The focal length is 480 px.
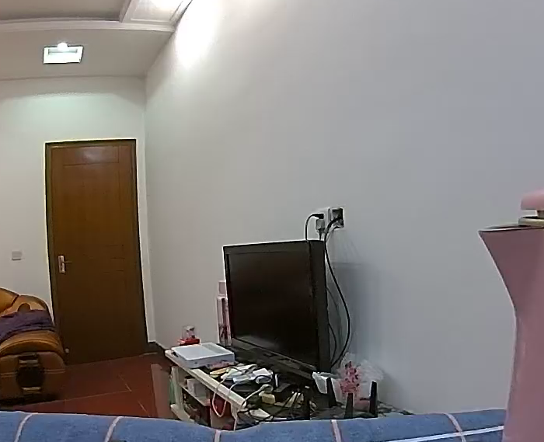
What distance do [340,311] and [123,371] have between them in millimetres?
2800

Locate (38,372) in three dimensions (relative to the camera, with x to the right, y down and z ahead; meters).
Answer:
(-1.646, 0.981, 2.927)

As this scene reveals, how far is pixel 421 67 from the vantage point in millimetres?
1341

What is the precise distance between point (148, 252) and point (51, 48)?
7.066 ft

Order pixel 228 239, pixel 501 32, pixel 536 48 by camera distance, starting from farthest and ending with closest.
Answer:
pixel 228 239
pixel 501 32
pixel 536 48

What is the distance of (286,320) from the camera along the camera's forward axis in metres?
1.755

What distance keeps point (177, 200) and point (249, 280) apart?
66.77 inches

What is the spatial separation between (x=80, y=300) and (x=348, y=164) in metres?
3.329

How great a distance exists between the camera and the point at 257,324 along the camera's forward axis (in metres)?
1.965

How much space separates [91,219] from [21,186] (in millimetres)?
758

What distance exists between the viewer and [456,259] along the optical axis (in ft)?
4.028

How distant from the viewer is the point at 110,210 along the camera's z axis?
438.5cm

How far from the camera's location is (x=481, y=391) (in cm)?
111.6

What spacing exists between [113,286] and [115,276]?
90 mm

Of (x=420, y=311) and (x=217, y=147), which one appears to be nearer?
(x=420, y=311)

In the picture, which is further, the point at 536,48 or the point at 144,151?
the point at 144,151

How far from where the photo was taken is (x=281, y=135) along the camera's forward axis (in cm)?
211.8

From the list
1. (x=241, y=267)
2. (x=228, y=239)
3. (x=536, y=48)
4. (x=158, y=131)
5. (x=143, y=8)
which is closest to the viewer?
(x=536, y=48)

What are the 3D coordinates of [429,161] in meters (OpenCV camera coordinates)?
(0.446, -0.184, 1.323)

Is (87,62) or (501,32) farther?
(87,62)

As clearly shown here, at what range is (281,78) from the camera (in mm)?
2116

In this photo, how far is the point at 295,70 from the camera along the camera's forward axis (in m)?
1.999

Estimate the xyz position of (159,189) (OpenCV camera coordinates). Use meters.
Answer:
(-0.959, -0.293, 4.047)
